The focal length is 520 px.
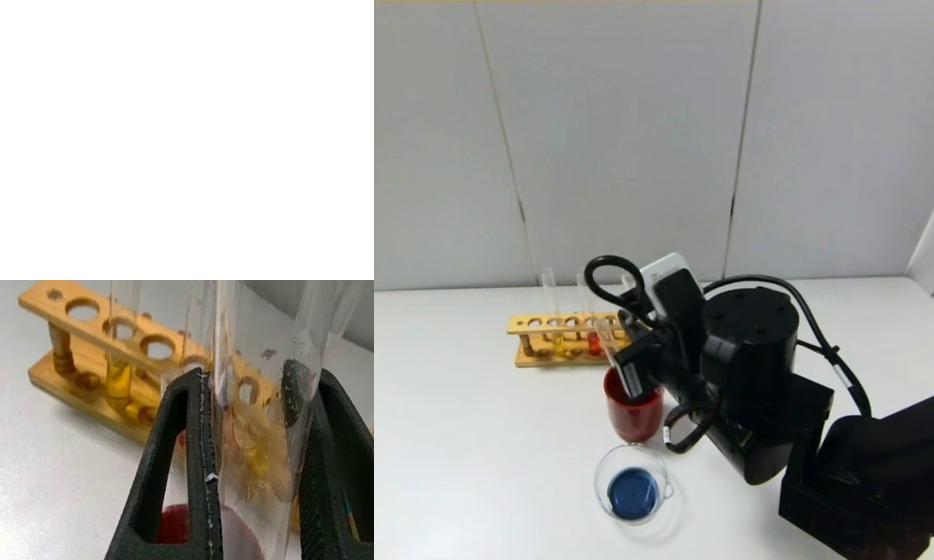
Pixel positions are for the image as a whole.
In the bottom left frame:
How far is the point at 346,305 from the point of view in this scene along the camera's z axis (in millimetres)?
237

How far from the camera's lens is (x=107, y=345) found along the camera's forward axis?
0.329 metres

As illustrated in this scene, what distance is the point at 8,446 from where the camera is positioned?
37.4 cm

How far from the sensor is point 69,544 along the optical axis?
1.095ft

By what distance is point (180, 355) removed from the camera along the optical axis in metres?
0.328

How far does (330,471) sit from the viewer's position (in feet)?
0.334

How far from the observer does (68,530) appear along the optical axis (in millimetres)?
339

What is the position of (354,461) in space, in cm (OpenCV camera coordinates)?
(3.6, 0.9, 11.0)

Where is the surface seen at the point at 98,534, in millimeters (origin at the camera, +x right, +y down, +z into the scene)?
(-57, 74, 340)

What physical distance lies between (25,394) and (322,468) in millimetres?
341

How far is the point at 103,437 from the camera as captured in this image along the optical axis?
15.33 inches

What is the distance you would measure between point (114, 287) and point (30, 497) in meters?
0.149

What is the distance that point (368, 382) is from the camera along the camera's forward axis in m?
0.462

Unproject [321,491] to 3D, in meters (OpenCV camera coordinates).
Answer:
(0.026, 0.014, 0.099)

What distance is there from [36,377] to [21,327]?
0.250 ft
